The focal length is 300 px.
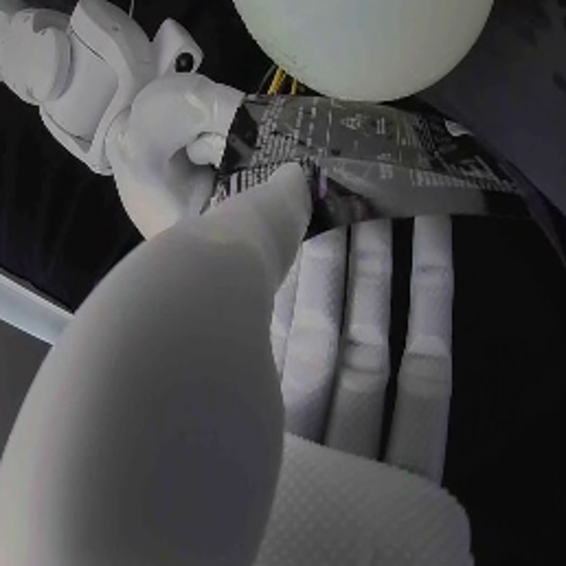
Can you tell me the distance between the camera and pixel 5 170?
872 millimetres

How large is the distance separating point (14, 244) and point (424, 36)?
1710 mm

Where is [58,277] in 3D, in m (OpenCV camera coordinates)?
(-1.207, -0.025, 1.302)

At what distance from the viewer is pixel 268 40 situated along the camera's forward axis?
0.133m

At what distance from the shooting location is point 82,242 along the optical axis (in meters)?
1.243

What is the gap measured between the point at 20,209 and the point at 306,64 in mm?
1508

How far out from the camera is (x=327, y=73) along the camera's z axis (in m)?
0.136

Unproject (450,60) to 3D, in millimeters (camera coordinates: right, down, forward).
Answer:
(88, -86, 124)

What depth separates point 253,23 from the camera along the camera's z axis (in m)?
0.129

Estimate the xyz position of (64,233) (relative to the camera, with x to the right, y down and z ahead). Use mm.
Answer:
(-1048, -199, 1174)

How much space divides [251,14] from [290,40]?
24mm

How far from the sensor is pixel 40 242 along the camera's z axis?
45.15 inches

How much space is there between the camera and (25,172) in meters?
0.924

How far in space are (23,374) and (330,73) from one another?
63.85 inches

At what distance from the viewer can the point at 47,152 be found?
928 mm

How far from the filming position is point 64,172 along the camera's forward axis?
1.012m
